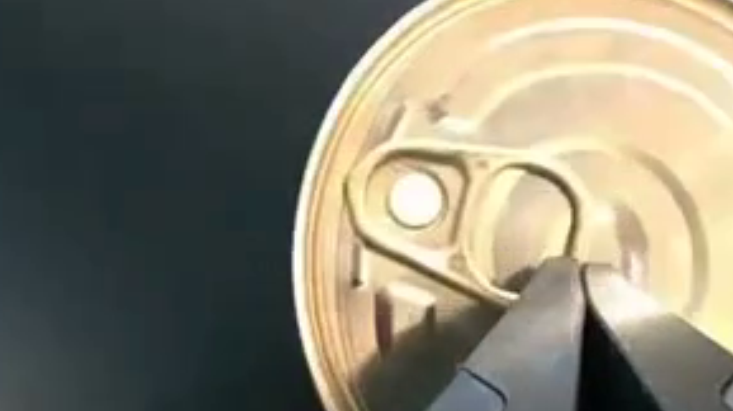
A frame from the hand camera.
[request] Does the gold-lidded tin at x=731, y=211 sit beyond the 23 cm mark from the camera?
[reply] No
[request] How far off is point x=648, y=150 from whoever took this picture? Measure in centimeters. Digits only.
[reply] 11.5
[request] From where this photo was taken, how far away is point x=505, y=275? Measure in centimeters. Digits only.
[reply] 11.4
